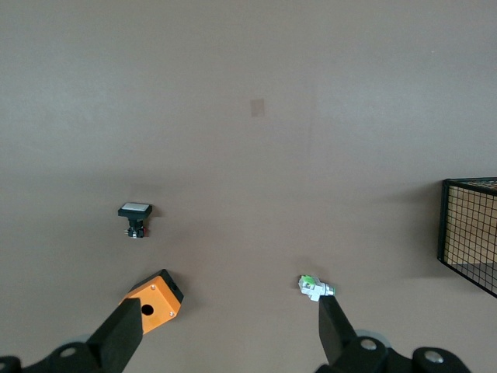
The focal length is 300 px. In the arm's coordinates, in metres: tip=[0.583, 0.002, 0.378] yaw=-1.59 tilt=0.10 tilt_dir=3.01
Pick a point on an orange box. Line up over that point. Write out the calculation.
Orange box: pixel (153, 302)
Spot straight below the gripper: (247, 185)
Gap right in the image ≈ -0.165 m
Gap up in the image ≈ -0.189 m
Image right, in the arm's axes = (cos(yaw), sin(yaw)) = (cos(-1.59), sin(-1.59)) = (-0.019, -1.000)
Image up, in the arm's axes = (-sin(yaw), cos(yaw)) = (1.000, -0.019)
Move = gap right × image right + gap up × image up = -0.165 × (-0.019, -1.000) + (-0.189) × (1.000, -0.019) = (-0.186, 0.169) m
Goal = tip + move = (0.583, 0.002) + (-0.186, 0.169) = (0.397, 0.171) m
Distance to move = √((-0.186)² + 0.169²) = 0.251 m
Lined up before the move (within 0.02 m)? 0.251 ≥ 0.02, so no
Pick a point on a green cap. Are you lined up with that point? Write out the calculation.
Green cap: pixel (307, 278)
Spot straight below the gripper: (247, 185)
Gap right in the image ≈ 0.106 m
Gap up in the image ≈ -0.176 m
Image right, in the arm's axes = (cos(yaw), sin(yaw)) = (cos(-1.59), sin(-1.59)) = (-0.019, -1.000)
Image up, in the arm's axes = (-sin(yaw), cos(yaw)) = (1.000, -0.019)
Move = gap right × image right + gap up × image up = 0.106 × (-0.019, -1.000) + (-0.176) × (1.000, -0.019) = (-0.178, -0.103) m
Goal = tip + move = (0.583, 0.002) + (-0.178, -0.103) = (0.405, -0.101) m
Distance to move = √((-0.178)² + (-0.103)²) = 0.206 m
Lined up (within 0.02 m)? 0.206 ≥ 0.02, so no
